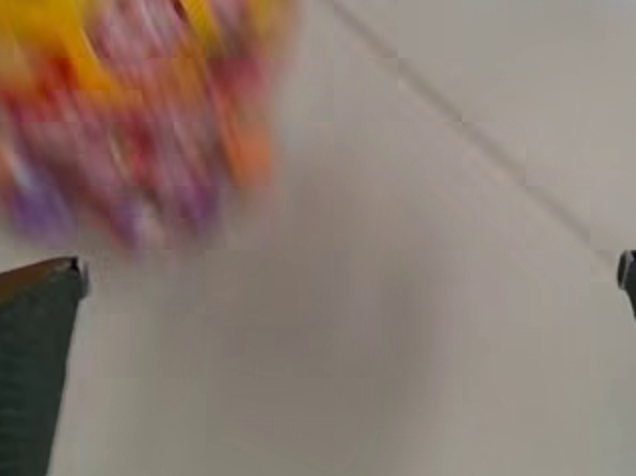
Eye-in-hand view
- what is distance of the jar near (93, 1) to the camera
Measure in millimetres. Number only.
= 202
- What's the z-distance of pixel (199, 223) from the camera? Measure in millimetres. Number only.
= 291
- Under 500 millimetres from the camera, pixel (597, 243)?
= Yes
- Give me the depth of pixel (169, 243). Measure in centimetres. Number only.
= 28.8
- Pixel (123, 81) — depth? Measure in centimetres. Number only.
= 22.3
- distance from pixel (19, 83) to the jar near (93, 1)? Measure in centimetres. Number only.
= 3.6
